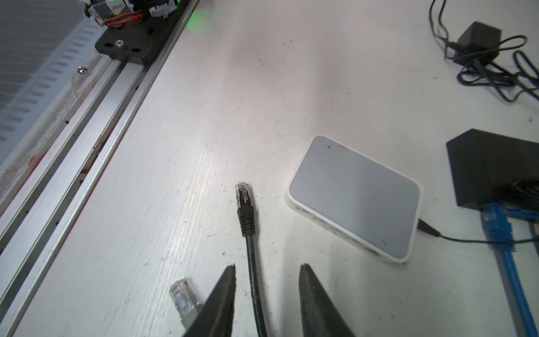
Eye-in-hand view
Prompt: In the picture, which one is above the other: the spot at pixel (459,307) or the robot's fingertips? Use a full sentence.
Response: In the picture, the robot's fingertips are above the spot at pixel (459,307).

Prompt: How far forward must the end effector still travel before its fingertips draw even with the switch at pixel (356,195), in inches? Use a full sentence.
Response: The remaining forward travel before the fingers are even with the switch at pixel (356,195) is 2.7 inches.

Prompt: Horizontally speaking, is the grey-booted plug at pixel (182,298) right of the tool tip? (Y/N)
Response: N.

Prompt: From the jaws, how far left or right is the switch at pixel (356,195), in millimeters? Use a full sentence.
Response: The left-right offset of the switch at pixel (356,195) with respect to the end effector is 75 millimeters right.

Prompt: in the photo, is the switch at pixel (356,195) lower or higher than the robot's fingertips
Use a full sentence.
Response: The switch at pixel (356,195) is higher in the photo.

